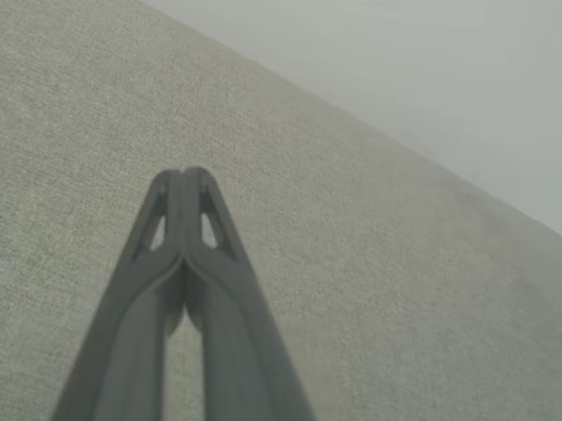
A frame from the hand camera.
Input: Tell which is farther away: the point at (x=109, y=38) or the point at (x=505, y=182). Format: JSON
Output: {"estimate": "point at (x=505, y=182)"}
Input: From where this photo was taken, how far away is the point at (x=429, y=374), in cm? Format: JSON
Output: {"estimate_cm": 30.3}
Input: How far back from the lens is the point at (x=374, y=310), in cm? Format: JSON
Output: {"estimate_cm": 30.9}
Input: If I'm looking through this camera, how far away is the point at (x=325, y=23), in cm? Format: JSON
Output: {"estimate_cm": 65.5}
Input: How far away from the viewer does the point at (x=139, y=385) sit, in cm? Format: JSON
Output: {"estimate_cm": 6.4}
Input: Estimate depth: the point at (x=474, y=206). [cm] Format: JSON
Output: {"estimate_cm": 52.0}
